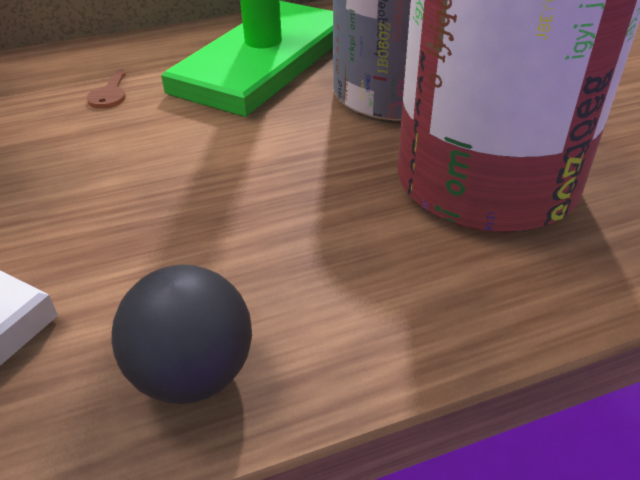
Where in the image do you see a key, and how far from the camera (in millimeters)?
[108, 93], 351 millimeters

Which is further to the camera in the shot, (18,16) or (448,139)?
(18,16)

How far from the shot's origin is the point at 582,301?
22.9cm

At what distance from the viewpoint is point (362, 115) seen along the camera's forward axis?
1.084ft

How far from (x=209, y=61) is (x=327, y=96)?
0.07 metres

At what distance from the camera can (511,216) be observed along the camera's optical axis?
24.6cm

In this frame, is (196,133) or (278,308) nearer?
(278,308)

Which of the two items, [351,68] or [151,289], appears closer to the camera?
[151,289]

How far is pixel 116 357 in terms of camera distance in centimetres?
18.3

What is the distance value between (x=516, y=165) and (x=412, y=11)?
0.227 feet

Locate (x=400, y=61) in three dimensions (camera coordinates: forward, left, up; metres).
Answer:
(0.299, -0.039, 0.087)

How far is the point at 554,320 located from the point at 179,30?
0.32 m

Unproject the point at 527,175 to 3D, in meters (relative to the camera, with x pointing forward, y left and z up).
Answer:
(0.233, -0.078, 0.024)

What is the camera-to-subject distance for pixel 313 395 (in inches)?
7.90

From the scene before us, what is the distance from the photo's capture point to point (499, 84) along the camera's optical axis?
211 mm

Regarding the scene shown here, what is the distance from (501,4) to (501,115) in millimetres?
39

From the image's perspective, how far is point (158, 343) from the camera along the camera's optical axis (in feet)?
0.56

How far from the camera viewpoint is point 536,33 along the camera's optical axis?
19.7 centimetres
